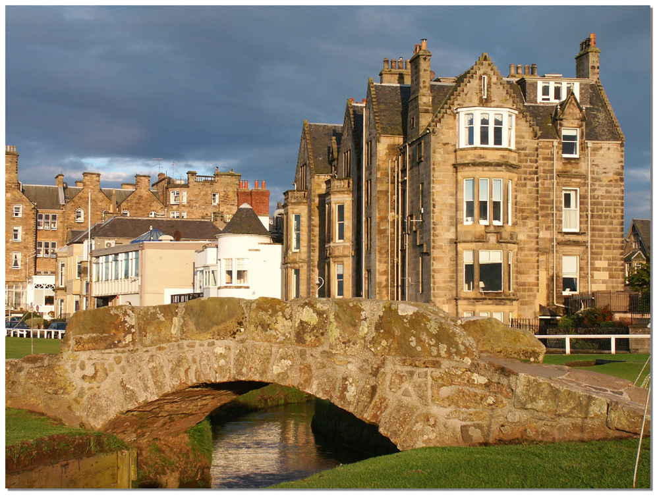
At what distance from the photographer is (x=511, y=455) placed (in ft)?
32.3

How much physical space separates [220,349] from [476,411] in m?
3.83

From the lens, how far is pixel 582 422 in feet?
34.0

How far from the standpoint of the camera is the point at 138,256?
62.0m

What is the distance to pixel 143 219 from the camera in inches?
2953

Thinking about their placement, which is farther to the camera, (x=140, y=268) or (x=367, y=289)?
(x=140, y=268)

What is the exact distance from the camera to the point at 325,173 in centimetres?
5006

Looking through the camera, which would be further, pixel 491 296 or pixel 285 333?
pixel 491 296

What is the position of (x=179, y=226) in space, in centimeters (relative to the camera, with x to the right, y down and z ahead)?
(-1409, -211, 7394)

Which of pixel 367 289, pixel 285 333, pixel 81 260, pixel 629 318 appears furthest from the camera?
pixel 81 260

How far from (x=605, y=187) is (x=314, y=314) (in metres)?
33.6

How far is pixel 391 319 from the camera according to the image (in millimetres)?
11141

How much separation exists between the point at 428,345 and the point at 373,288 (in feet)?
99.1

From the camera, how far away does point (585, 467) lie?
29.7ft

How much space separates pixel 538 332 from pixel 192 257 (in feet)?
113

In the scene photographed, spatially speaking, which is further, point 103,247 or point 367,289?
point 103,247

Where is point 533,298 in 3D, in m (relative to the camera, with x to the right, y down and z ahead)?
(9.63, 2.37, 37.16)

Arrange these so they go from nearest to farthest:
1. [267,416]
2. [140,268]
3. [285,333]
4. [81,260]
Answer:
[285,333]
[267,416]
[140,268]
[81,260]

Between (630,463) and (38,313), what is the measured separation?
77161 millimetres

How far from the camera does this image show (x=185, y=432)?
50.1ft

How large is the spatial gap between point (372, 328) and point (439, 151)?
2630 centimetres

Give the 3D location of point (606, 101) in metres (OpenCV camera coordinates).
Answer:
(15.11, -8.05, 42.91)

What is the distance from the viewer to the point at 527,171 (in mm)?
37719
